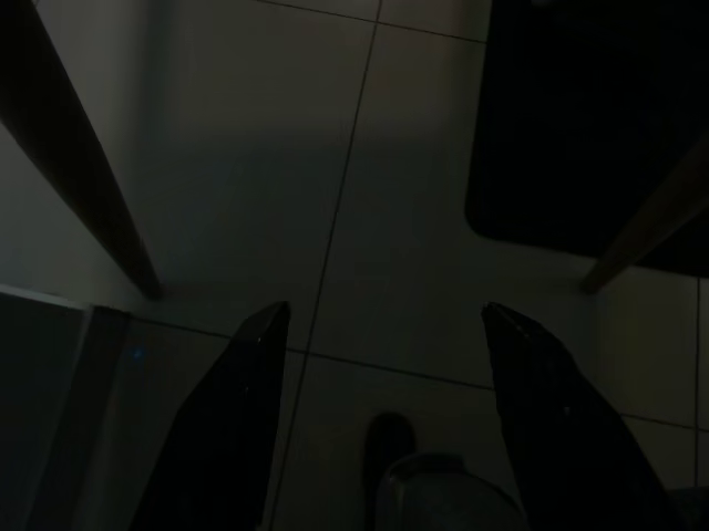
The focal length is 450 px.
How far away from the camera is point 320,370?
651mm

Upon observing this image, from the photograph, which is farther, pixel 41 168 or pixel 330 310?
pixel 330 310

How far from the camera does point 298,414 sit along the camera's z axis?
63.5 cm

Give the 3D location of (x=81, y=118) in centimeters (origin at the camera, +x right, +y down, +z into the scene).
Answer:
(-20.3, -10.9, 32.6)

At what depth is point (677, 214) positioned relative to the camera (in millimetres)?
449

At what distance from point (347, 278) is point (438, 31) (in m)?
0.478

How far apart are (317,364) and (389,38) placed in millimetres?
575

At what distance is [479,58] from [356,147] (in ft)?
0.925

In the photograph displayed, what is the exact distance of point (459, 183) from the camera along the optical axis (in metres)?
0.725

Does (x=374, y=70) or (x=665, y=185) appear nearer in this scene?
(x=665, y=185)

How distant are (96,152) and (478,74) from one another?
2.099 feet

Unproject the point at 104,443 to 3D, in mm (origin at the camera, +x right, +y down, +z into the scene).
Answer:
(-352, 250, 616)

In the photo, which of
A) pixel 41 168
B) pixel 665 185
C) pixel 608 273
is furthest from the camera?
pixel 608 273

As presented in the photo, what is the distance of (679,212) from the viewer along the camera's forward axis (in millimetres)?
445

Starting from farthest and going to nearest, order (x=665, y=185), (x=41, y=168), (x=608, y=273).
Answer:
(x=608, y=273), (x=665, y=185), (x=41, y=168)

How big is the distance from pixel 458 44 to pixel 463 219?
0.328 metres

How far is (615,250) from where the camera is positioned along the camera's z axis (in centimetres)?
58.3

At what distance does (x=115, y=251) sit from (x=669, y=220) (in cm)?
60.2

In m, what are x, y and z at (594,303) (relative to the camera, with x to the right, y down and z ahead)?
(0.373, 0.060, 0.688)

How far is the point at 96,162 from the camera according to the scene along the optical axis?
36.3cm

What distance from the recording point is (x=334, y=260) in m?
0.689

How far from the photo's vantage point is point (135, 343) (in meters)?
0.646

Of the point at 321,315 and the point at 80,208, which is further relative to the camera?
the point at 321,315
